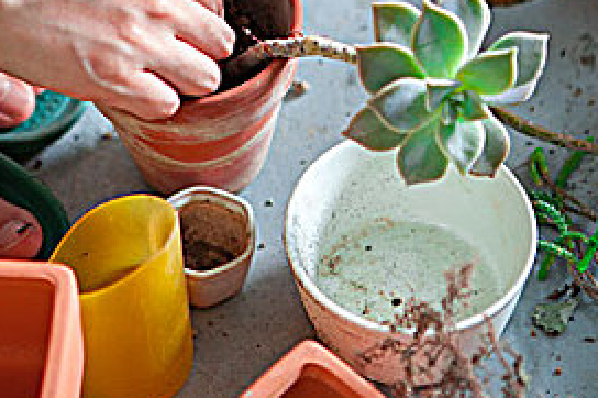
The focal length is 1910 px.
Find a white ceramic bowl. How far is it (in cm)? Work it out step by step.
Location: (390, 199)
Edge pixels: (286, 249), (537, 234)
Apparent size = sqrt((537 - 286)^2 + (249 - 234)^2) = 251 px
Actual size ≈ 11.3 cm
Distance = focal length * actual size / apparent size = 1910 * 11.3 / 251 = 86.0 cm
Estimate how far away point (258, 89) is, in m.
0.830
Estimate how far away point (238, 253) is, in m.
0.880
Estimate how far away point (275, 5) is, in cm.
87.0
